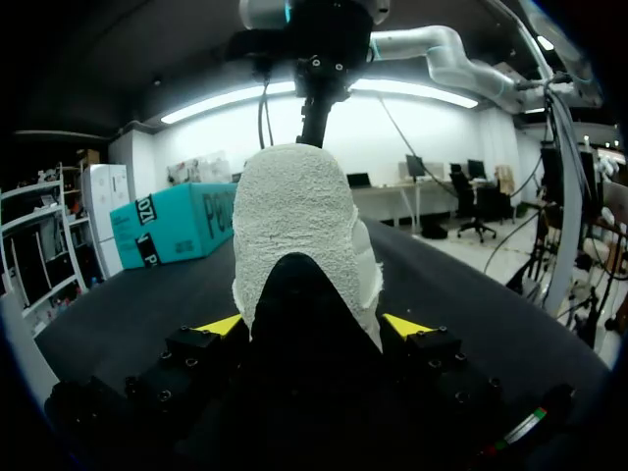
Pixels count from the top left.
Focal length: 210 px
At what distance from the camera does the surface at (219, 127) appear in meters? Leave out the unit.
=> 2.79
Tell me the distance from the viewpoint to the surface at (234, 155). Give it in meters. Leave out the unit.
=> 2.92
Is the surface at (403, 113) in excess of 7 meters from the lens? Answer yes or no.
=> no
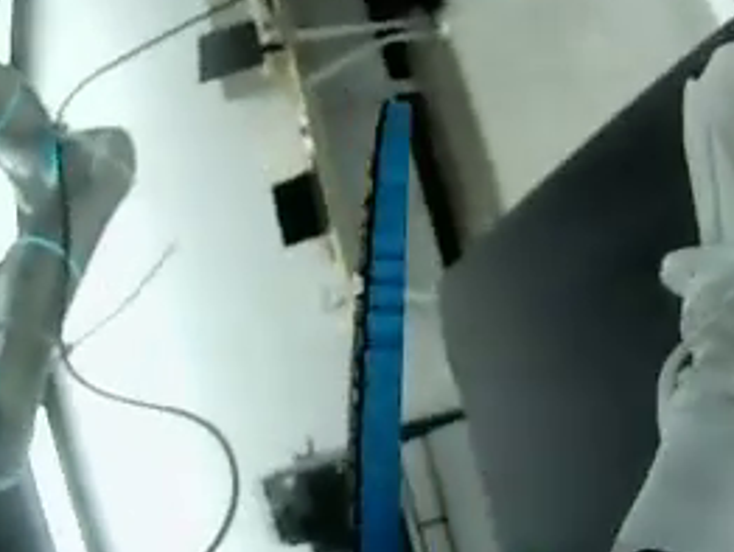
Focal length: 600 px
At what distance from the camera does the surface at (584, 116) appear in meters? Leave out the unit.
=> 1.74
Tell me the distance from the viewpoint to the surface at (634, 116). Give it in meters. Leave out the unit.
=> 0.31
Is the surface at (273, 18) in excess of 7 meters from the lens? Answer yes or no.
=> no
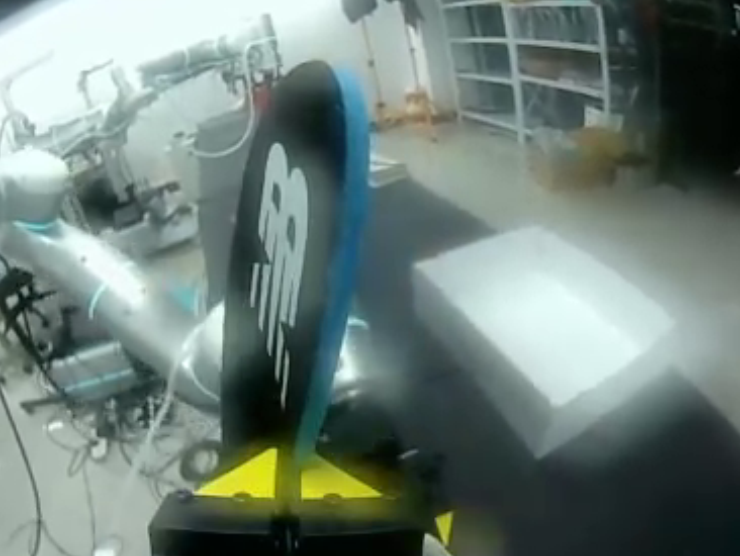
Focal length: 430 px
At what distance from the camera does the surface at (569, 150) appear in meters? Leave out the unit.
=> 2.80
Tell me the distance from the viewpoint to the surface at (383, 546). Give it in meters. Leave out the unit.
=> 0.07
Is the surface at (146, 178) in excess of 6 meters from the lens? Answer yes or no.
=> no
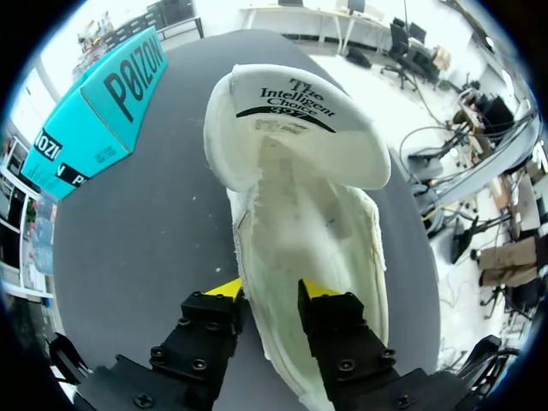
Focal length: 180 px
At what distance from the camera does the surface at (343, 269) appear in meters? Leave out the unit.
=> 0.15
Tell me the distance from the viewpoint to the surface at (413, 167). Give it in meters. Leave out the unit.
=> 0.73
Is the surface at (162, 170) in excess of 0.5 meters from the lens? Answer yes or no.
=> no
